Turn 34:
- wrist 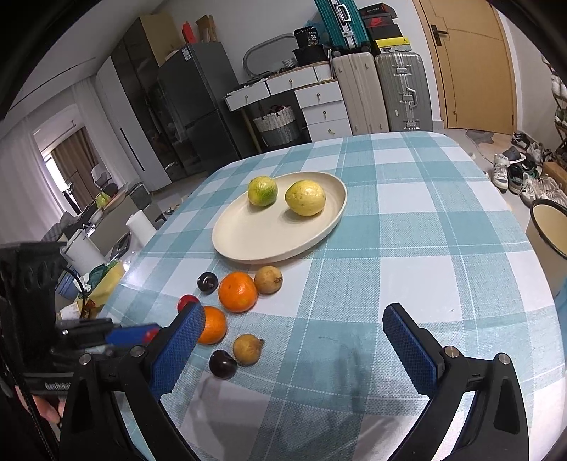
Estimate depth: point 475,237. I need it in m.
0.204
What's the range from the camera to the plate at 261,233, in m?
0.321
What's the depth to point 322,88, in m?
1.460
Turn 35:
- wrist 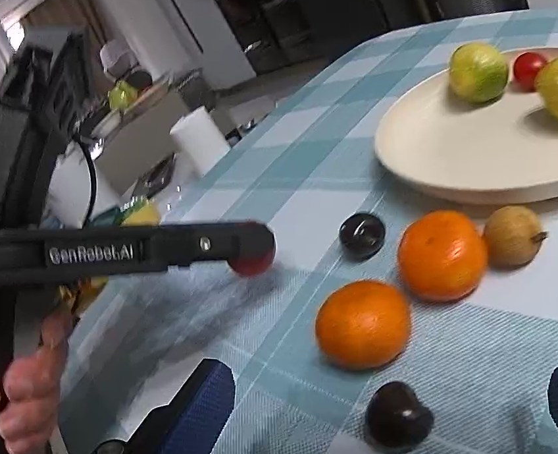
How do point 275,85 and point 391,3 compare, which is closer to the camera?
point 391,3
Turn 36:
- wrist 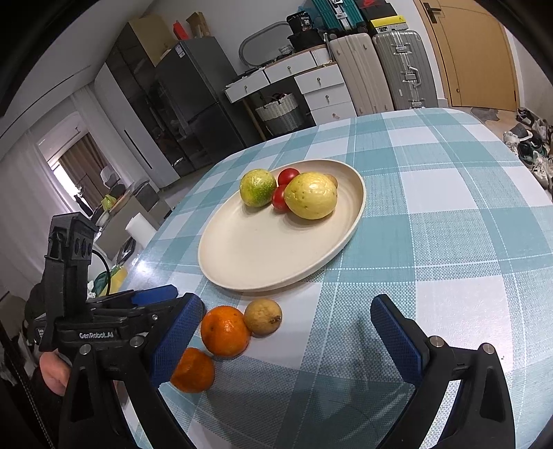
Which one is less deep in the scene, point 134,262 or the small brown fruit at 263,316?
small brown fruit at 263,316
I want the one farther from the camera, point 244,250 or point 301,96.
point 301,96
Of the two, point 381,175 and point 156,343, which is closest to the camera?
point 156,343
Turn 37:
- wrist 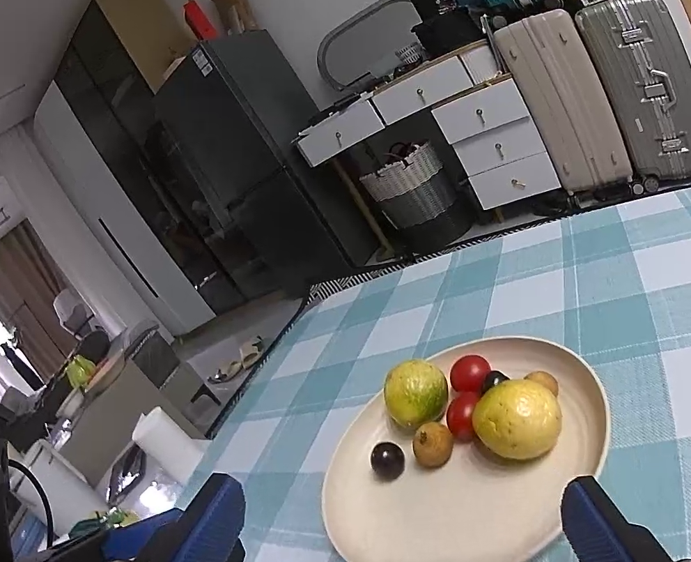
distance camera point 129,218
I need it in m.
3.119
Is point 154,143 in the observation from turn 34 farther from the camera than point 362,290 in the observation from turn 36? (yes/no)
Yes
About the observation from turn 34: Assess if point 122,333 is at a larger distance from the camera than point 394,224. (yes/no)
No
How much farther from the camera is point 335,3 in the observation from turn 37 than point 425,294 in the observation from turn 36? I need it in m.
1.945
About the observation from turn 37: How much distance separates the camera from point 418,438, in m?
0.277
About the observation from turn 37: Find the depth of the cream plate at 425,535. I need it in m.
0.234
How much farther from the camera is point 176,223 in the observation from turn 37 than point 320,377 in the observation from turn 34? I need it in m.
2.864
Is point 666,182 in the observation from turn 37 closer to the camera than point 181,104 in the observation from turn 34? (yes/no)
Yes
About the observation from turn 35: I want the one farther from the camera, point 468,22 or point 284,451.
point 468,22
